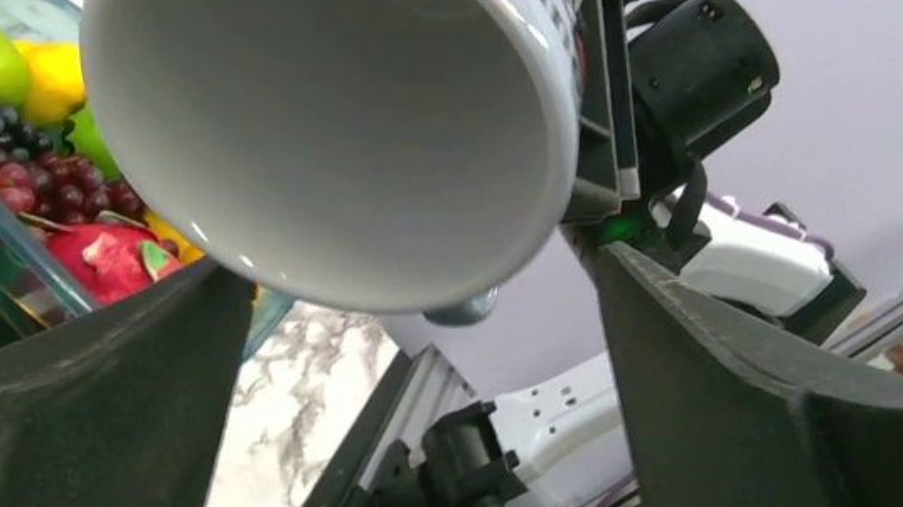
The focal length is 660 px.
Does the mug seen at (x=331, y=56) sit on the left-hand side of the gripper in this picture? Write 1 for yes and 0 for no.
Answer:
1
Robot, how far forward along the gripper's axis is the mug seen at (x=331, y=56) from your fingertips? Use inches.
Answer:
0.9
